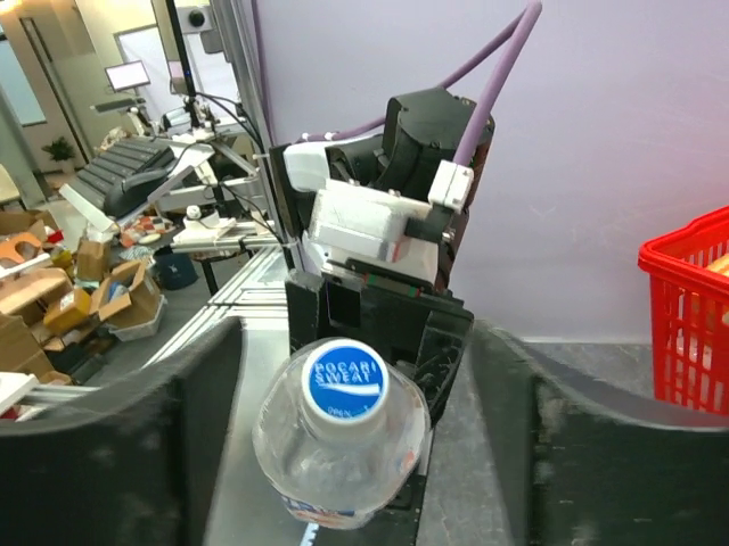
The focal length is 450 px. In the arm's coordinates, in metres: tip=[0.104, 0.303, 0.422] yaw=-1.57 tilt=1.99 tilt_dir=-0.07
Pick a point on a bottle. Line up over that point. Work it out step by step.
Bottle: pixel (343, 423)
Going straight down, the gripper lands at: (360, 349)
Offset right in the picture: about -0.008 m
Offset up in the picture: about -0.019 m
Picture right, in the arm's axes = (cos(yaw), sin(yaw)) = (cos(-1.57), sin(-1.57)) = (0.001, -1.000)
Picture up, in the arm's axes = (-sin(yaw), cos(yaw)) = (1.000, 0.001)
Move = offset right * picture right + offset up * picture up = -0.008 * (0.001, -1.000) + (-0.019) * (1.000, 0.001) = (-0.019, 0.008) m
New position = tip + move = (0.104, 0.303) + (-0.019, 0.008) = (0.085, 0.311) m
Distance to move = sqrt((-0.019)^2 + 0.008^2) = 0.021 m
Already lined up (within 0.02 m)? 0.021 >= 0.02, so no
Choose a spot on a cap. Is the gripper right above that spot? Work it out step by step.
Cap: pixel (345, 375)
Going straight down, the gripper lands at: (360, 349)
Offset right in the picture: about -0.006 m
Offset up in the picture: about -0.007 m
Picture right, in the arm's axes = (cos(yaw), sin(yaw)) = (cos(-1.57), sin(-1.57)) = (0.001, -1.000)
Picture up, in the arm's axes = (-sin(yaw), cos(yaw)) = (1.000, 0.001)
Move = offset right * picture right + offset up * picture up = -0.006 * (0.001, -1.000) + (-0.007) * (1.000, 0.001) = (-0.007, 0.006) m
New position = tip + move = (0.104, 0.303) + (-0.007, 0.006) = (0.097, 0.309) m
Distance to move = sqrt((-0.007)^2 + 0.006^2) = 0.009 m
Lined up (within 0.02 m)? 0.009 < 0.02, so yes
